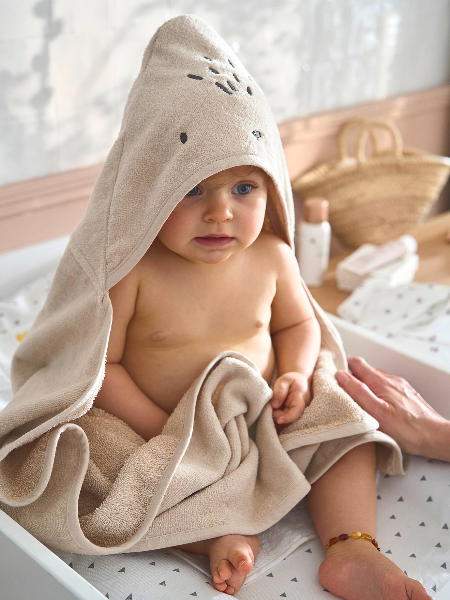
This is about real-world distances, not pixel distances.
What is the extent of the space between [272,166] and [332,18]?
43.9 inches

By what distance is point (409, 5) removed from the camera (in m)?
1.98

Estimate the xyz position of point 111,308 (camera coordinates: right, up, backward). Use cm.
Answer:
(-14, -1, -81)

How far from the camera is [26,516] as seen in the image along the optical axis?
76 centimetres

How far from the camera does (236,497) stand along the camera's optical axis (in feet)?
2.67

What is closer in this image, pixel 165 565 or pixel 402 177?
pixel 165 565

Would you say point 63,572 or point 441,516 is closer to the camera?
point 63,572

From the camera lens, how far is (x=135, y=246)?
803 millimetres

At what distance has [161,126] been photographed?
787 mm

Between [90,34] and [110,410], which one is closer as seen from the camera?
[110,410]

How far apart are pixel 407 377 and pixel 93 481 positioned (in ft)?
1.79

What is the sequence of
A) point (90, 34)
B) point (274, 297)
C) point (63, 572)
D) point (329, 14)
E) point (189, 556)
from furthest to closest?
1. point (329, 14)
2. point (90, 34)
3. point (274, 297)
4. point (189, 556)
5. point (63, 572)

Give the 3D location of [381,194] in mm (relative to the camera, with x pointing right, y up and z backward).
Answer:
(425, 287, -1784)

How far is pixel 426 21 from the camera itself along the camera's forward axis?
2066 millimetres

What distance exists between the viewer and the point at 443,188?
240 cm

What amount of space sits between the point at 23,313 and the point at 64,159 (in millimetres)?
354

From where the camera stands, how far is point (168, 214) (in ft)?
2.58

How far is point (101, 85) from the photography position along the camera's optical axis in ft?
4.51

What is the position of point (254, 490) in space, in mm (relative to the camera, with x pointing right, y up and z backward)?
(38, -247, -853)

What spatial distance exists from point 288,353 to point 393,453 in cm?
21

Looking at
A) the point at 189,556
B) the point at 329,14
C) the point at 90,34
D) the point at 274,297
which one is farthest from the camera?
the point at 329,14

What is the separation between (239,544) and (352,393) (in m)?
0.29

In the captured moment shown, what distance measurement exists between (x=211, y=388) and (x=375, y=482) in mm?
270
